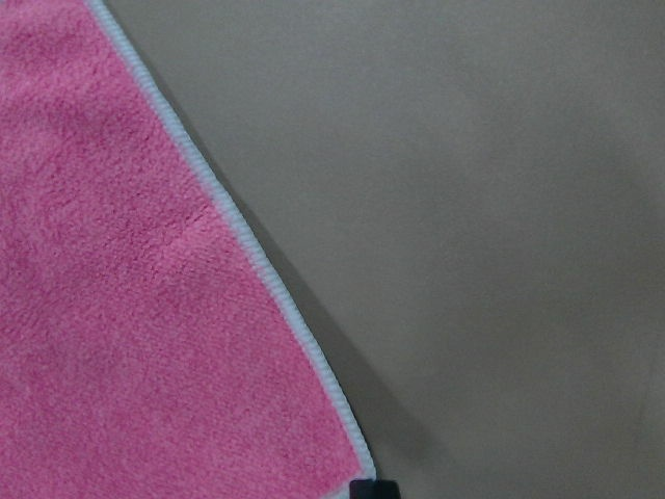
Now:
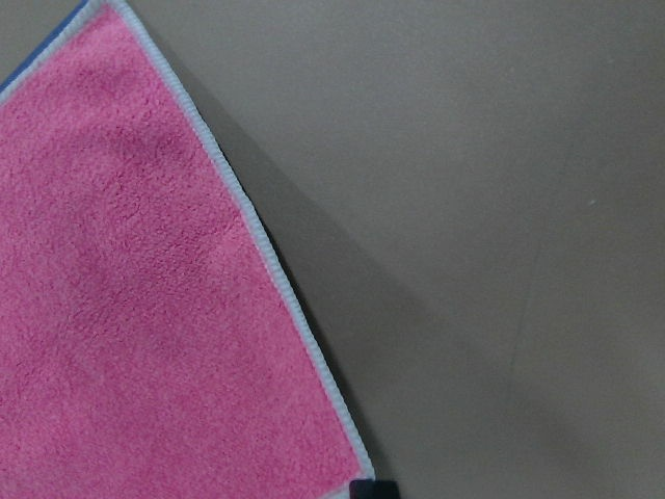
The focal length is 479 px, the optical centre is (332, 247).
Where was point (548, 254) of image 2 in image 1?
out of view
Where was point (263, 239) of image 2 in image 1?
moved
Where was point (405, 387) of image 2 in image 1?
[491, 434]
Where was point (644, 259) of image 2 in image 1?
out of view
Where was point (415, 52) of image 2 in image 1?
[512, 28]
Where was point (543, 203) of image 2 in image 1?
out of view
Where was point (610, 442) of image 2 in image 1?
out of view
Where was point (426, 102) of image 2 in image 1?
[525, 88]
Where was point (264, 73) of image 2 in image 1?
[322, 50]
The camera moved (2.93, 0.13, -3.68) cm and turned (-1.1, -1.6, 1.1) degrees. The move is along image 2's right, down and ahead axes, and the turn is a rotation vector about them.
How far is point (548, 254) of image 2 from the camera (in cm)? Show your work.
In image 1: out of view, so can't triangulate
Estimated depth ≈ 18.3 cm
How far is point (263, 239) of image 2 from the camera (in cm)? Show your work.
In image 1: it moved, so can't triangulate
Estimated depth ≈ 20.7 cm
